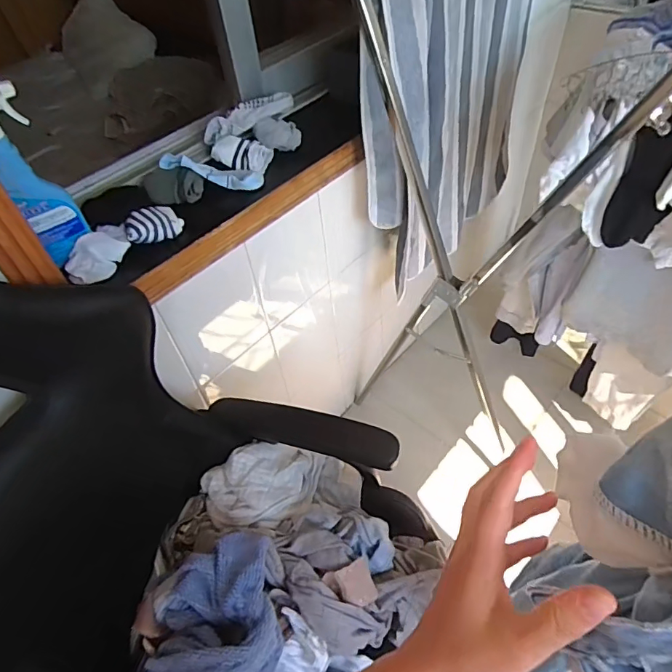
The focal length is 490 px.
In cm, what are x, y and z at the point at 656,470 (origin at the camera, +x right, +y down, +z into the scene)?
(16.2, 6.8, 24.5)

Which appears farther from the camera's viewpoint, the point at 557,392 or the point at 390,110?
the point at 557,392

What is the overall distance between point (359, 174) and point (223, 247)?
36.1 centimetres

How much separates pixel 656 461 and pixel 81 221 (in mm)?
816

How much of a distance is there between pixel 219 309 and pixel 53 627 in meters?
1.02

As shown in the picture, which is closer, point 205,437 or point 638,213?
point 638,213

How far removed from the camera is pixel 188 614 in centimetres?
69.8

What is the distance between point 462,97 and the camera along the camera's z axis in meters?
1.04

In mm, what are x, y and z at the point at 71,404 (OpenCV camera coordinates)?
(-364, 94, 669)

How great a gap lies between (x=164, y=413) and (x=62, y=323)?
9.20 inches

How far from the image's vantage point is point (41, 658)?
61.0 cm

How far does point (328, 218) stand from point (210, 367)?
52.7 cm

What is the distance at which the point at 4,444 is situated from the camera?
23.91 inches

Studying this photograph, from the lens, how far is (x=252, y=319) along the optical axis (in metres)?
1.65

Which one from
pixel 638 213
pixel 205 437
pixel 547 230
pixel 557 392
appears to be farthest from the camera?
pixel 557 392

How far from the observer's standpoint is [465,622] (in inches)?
10.20

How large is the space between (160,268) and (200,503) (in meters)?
0.45

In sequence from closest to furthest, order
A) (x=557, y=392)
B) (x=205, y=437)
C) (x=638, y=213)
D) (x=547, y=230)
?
(x=638, y=213), (x=205, y=437), (x=547, y=230), (x=557, y=392)

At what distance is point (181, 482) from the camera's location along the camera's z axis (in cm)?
88.2

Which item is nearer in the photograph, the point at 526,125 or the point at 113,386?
the point at 113,386

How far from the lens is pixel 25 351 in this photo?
2.018 feet

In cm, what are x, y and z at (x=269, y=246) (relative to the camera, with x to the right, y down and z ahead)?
(-21.2, -28.4, 154.7)

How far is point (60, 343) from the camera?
2.137 ft
